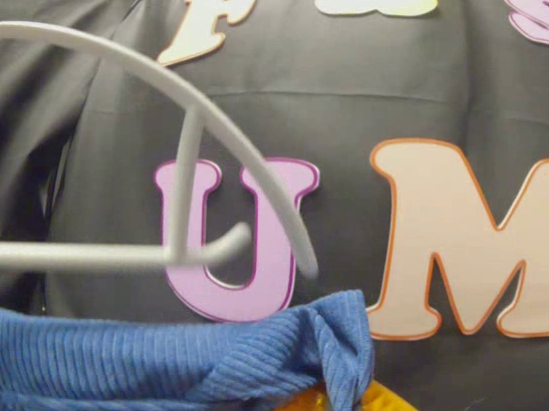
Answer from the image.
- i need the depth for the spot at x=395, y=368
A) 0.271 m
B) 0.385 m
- B) 0.385 m
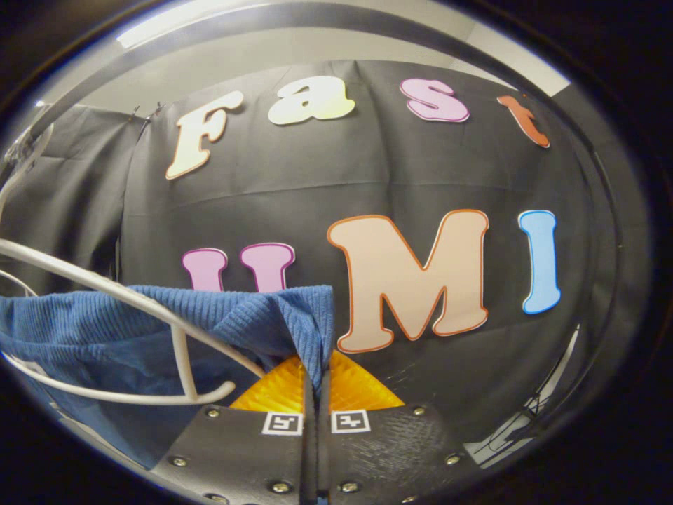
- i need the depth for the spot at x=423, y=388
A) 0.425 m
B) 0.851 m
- A) 0.425 m
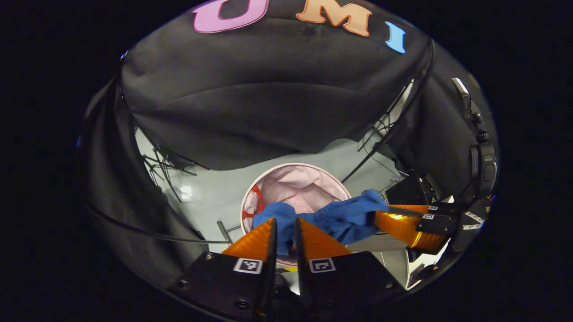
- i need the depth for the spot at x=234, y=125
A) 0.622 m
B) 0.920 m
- A) 0.622 m
